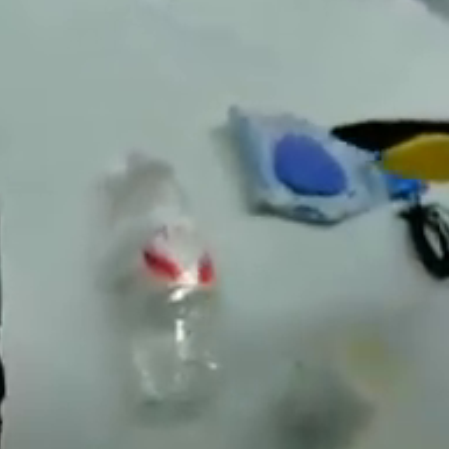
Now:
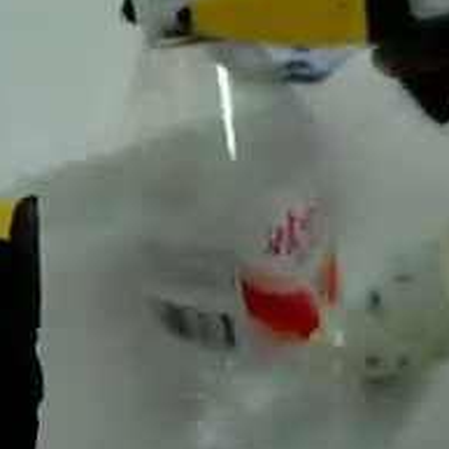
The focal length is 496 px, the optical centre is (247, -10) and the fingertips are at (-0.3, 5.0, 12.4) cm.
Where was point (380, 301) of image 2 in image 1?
[301, 366]
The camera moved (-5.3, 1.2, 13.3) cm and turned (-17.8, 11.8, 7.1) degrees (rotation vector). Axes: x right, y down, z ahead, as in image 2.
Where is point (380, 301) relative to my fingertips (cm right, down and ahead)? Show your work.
In image 1: (301, 366)
Lens distortion: too large to triangulate
Depth by eye ≈ 19.7 cm
Right of the camera ≈ 6.3 cm
Down from the camera ≈ 14.9 cm
Offset = (right, down, depth) − fingertips = (6.3, 14.9, 19.7) − (-0.3, 5.0, 12.4) = (6.6, 9.9, 7.3) cm
Between the fingers? no
